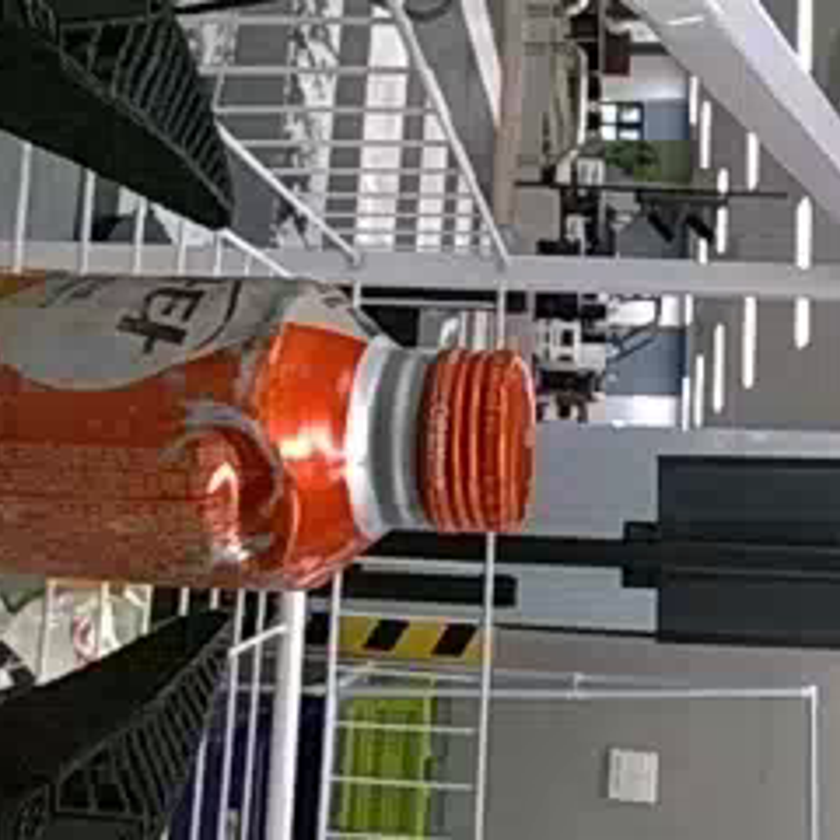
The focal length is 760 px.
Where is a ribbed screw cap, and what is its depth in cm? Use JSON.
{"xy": [481, 442], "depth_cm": 14.1}
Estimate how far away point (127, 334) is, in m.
0.136
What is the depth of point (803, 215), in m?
6.106
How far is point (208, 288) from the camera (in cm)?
14.5
